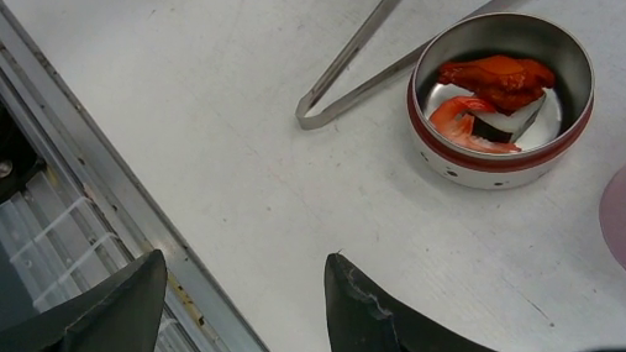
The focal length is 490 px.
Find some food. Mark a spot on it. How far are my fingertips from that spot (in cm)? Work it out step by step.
Where the fingertips would meet: at (244, 263), depth ≈ 14.9 cm
Food: at (506, 82), depth ≈ 30.6 cm
Forward = object depth - fingertip depth = 30.6 - 14.9 = 15.7 cm
Right of the fingertips ≈ 16.1 cm
Down from the fingertips ≈ -9.8 cm
Total distance = √(forward² + right² + down²) = √(15.7² + 16.1² + (-9.8)²) = 24.5 cm
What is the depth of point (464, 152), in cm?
30.7
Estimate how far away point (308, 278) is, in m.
0.366
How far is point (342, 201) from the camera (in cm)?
37.7
